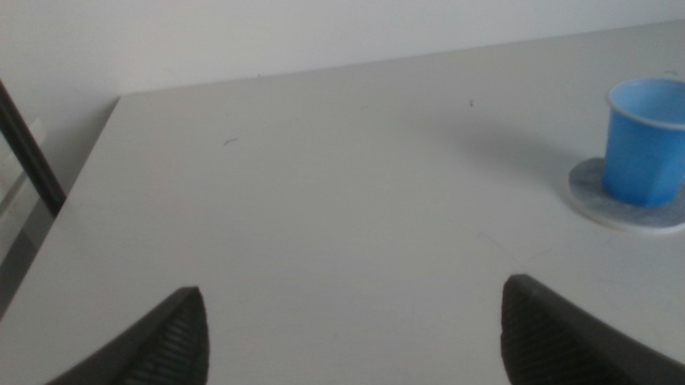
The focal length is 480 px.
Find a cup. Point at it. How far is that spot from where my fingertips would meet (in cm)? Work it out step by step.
Where the fingertips would meet: pixel (358, 318), depth ≈ 11.9 cm
Cup: pixel (645, 141), depth ≈ 33.1 cm
Forward = object depth - fingertip depth = 33.1 - 11.9 = 21.2 cm
Right of the fingertips ≈ 20.3 cm
Down from the fingertips ≈ -6.6 cm
Total distance = √(forward² + right² + down²) = √(21.2² + 20.3² + (-6.6)²) = 30.1 cm
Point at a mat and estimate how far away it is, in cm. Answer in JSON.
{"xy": [612, 210], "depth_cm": 36.4}
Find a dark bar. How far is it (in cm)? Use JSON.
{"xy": [26, 150], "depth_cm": 43.6}
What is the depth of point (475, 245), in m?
0.358
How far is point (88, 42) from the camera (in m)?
0.581
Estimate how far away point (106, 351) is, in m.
0.087
